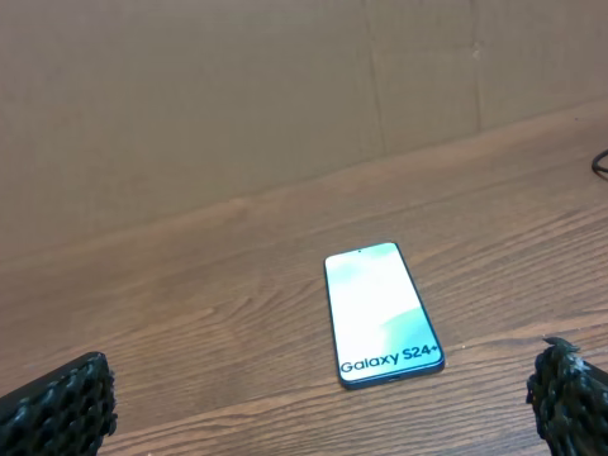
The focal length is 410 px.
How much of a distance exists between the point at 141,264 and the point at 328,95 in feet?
1.118

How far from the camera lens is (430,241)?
414 mm

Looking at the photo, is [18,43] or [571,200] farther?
[18,43]

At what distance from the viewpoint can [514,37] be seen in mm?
569

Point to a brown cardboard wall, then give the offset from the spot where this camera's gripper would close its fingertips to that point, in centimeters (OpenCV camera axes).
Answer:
(222,89), offset (-11.3, -22.4, 47.2)

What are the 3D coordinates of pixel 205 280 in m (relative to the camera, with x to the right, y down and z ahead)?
(-0.108, 0.058, 0.455)

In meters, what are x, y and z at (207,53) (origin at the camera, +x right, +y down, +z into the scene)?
(-0.128, -0.231, 0.546)

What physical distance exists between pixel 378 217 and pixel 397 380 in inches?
8.97

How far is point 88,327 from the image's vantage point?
0.436 m

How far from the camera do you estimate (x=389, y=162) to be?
1.970 feet

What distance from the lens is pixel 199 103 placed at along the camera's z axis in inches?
22.54

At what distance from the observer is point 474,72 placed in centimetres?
58.6

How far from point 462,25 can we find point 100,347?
0.593m

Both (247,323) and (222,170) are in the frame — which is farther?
(222,170)

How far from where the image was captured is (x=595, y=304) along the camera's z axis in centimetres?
29.6

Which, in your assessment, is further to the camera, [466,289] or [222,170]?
[222,170]

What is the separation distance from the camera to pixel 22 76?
0.540 metres

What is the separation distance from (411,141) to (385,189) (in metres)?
0.133
